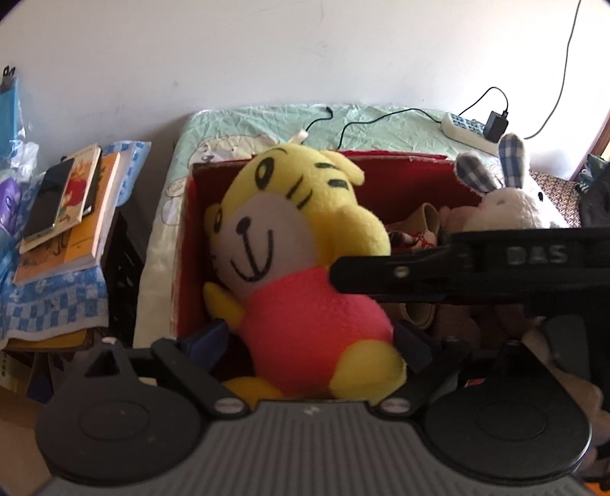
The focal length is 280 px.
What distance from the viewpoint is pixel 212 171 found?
20.3 centimetres

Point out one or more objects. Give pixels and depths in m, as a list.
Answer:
- white rabbit plush [511, 198]: 0.167 m
- yellow tiger plush [305, 267]: 0.135 m
- green-sheeted bed [259, 122]: 0.494 m
- red box [404, 179]: 0.255 m

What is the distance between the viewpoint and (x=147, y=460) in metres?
0.037

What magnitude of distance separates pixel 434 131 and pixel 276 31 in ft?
1.319

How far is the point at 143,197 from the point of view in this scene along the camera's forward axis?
64.8cm

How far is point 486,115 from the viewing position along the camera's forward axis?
66.6 centimetres

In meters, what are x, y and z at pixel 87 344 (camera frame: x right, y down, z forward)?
(-0.265, 0.105, 0.238)

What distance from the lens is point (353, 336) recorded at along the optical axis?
0.120 metres

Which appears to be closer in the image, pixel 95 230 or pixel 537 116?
pixel 95 230

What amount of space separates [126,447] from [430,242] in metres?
0.232

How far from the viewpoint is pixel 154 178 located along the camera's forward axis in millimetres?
617

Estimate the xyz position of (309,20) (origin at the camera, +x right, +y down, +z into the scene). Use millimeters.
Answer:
(-13, -453, 416)

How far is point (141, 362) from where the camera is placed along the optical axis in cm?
7.8

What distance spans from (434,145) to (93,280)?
634 millimetres

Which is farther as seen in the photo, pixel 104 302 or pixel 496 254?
pixel 104 302

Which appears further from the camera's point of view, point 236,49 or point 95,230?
point 236,49

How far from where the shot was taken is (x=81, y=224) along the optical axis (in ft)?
0.991

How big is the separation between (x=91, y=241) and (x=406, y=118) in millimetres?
651
